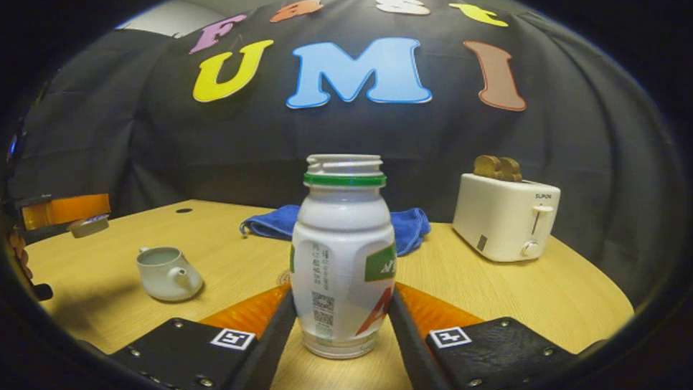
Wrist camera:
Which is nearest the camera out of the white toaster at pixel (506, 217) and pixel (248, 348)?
Pixel (248, 348).
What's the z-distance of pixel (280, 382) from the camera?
Close to 0.107m.
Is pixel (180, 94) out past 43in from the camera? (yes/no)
no
